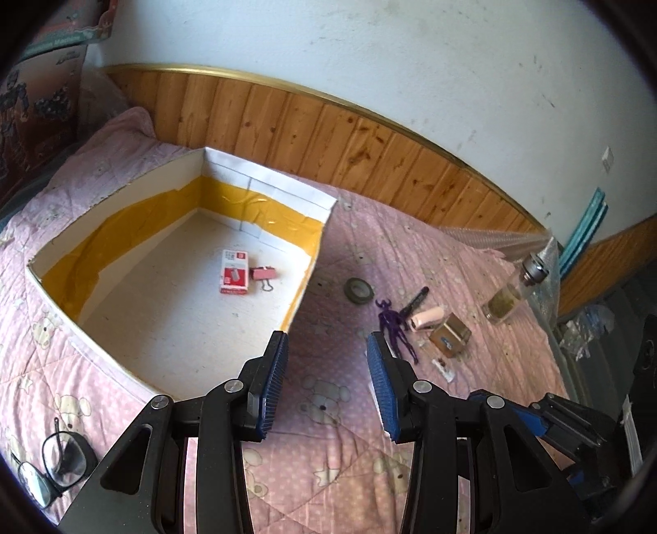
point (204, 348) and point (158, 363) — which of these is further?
point (204, 348)

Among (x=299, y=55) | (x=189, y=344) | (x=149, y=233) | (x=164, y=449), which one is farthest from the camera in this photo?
(x=299, y=55)

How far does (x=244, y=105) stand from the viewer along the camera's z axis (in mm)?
496

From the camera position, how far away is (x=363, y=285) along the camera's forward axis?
406 millimetres

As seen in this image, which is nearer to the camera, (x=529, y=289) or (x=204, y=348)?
(x=204, y=348)

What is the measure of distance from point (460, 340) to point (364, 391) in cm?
18.1

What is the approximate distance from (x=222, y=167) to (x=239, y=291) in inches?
7.29

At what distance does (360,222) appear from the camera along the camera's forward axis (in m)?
0.57

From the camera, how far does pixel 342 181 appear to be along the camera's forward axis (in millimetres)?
648

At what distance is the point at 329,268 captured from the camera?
1.377ft

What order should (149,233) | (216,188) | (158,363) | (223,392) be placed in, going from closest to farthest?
(223,392) < (158,363) < (149,233) < (216,188)

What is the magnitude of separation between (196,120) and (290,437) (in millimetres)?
697

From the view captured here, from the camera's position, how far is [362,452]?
223mm

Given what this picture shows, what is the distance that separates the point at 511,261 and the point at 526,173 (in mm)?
351

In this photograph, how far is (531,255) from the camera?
0.41 meters

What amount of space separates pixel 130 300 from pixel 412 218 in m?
0.69

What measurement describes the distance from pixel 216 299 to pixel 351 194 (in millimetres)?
464

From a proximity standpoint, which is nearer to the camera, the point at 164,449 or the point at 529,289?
the point at 164,449

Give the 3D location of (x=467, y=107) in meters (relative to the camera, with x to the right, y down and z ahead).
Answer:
(0.374, -0.432, 0.481)

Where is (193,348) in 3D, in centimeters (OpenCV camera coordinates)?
(-14.3, 8.2, 24.0)

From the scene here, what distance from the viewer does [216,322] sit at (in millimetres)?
274

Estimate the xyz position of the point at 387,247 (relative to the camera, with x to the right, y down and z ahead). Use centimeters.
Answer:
(13.3, -5.3, 53.2)

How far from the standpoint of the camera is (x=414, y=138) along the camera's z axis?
55.4cm
